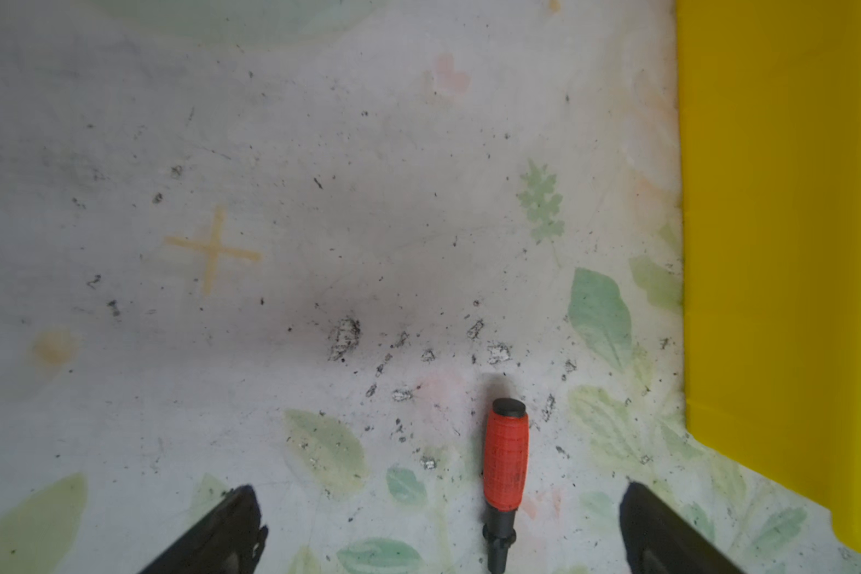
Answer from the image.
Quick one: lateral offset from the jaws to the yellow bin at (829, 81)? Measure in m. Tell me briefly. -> Something like 0.130 metres right.
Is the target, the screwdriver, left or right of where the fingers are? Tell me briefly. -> Hmm, right.
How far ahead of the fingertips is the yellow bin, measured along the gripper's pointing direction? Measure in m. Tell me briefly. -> Close to 0.078 metres.
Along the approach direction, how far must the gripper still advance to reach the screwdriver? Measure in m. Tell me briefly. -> Roughly 0.056 metres.
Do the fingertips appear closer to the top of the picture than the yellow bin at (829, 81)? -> No.
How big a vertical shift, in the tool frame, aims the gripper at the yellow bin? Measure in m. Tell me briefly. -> Looks like 0.094 metres up.
